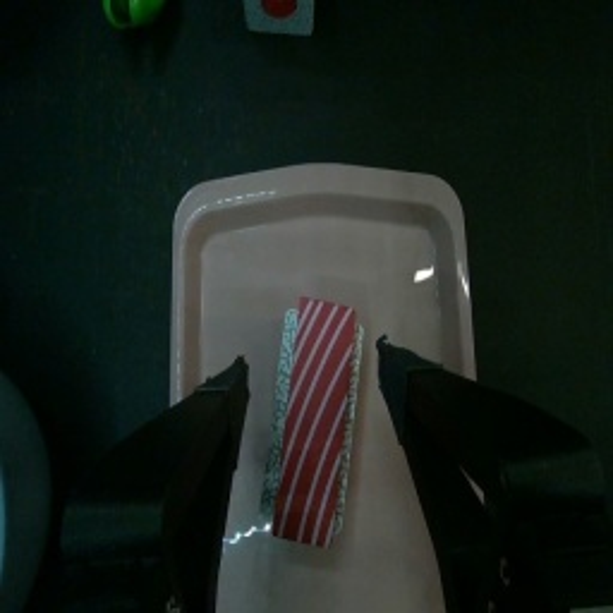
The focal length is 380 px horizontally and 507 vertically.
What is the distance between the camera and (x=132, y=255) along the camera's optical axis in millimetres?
181

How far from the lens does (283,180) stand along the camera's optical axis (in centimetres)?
17.7

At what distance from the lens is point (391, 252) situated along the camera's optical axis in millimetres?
182

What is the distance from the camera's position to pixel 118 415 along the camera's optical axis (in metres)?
0.177

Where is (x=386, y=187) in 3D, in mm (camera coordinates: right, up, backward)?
(37, 43, -178)

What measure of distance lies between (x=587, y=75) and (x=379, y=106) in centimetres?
10.9

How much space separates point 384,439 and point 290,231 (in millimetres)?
86

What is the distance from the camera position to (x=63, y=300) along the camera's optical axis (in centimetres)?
17.9

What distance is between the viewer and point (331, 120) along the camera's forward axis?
0.187 m

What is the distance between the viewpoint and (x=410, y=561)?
0.173 m

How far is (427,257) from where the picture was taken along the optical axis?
0.599 ft

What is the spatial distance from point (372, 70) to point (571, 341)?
0.141 meters

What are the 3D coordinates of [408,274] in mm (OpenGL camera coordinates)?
(49, 13, -182)

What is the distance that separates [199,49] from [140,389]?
130 mm

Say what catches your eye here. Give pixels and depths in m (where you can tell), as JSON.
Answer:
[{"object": "pink tray", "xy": [216, 266], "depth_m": 0.180}, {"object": "salmon sushi", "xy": [319, 446]}]
